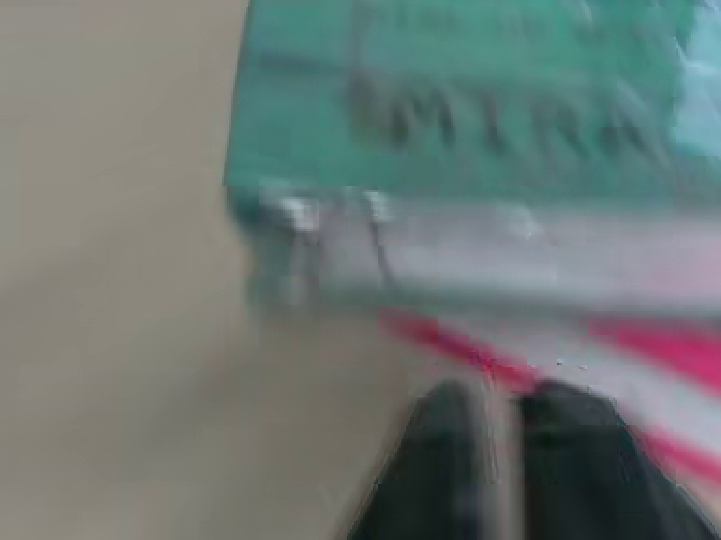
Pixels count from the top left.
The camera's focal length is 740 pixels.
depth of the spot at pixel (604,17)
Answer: 116 mm
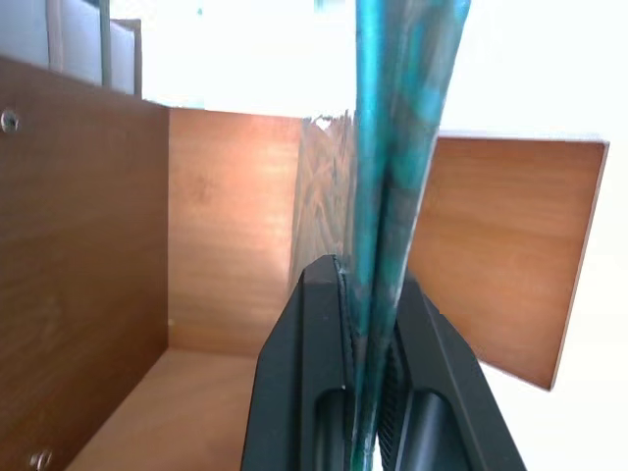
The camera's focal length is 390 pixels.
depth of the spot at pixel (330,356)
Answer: 64 mm
